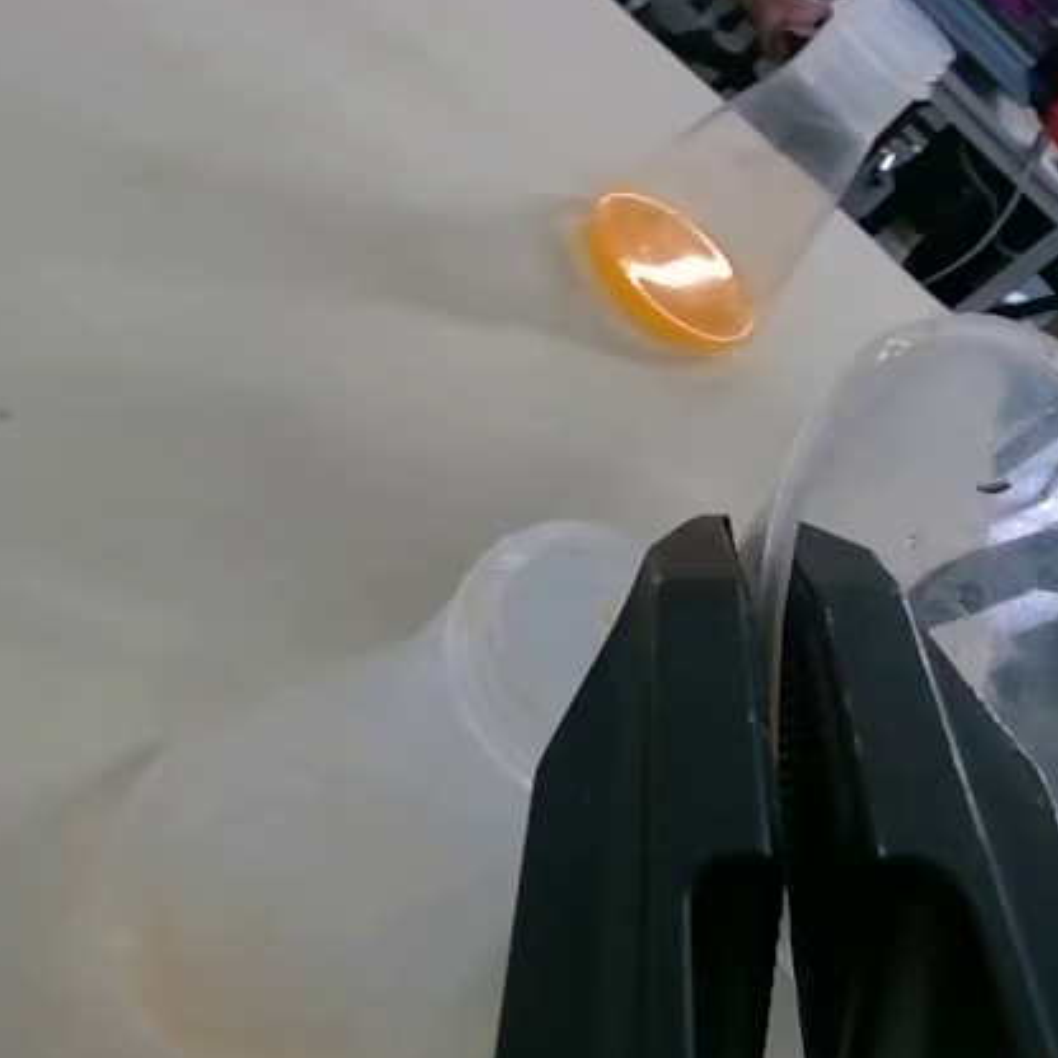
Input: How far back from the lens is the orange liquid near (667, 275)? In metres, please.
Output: about 0.457 m
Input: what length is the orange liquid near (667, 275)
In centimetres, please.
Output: about 9.2 cm
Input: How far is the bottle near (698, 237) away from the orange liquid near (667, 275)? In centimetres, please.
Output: about 3.1 cm
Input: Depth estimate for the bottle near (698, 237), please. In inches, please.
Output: about 18.6 in
